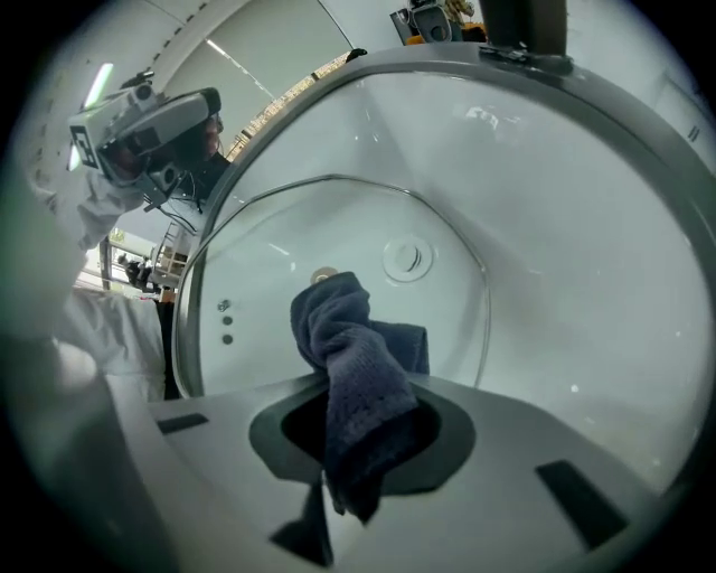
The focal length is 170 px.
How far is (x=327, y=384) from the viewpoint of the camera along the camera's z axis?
0.075 m

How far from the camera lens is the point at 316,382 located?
7.7 cm

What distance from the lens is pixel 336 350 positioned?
8.1 cm

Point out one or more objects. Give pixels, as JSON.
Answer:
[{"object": "cloth", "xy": [342, 335]}, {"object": "knob", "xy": [326, 275]}]

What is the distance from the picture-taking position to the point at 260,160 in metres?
0.213
